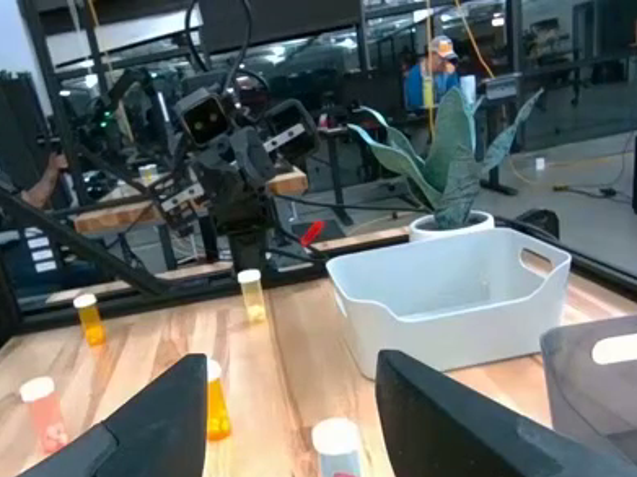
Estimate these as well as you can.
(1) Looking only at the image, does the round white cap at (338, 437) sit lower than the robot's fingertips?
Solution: Yes.
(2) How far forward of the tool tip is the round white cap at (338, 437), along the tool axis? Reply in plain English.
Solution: 0.164 metres ahead.
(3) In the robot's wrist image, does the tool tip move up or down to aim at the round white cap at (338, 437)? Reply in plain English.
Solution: It's down.
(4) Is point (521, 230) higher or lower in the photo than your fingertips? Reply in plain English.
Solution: In the photo, point (521, 230) appears higher than the fingertips.
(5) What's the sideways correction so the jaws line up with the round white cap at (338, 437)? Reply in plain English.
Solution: 0.039 metres right, more or less.
